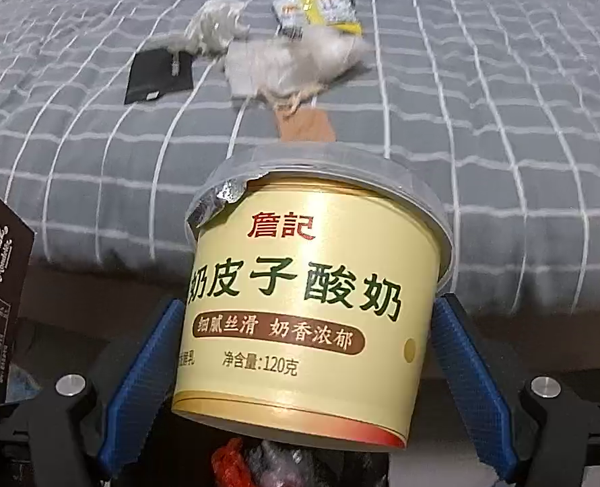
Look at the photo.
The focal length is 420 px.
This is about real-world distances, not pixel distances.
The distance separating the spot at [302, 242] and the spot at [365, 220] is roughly 16 millimeters.
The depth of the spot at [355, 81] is 296 millimeters.
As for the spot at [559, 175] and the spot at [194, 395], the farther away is the spot at [559, 175].
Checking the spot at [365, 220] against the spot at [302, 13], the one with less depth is the spot at [365, 220].
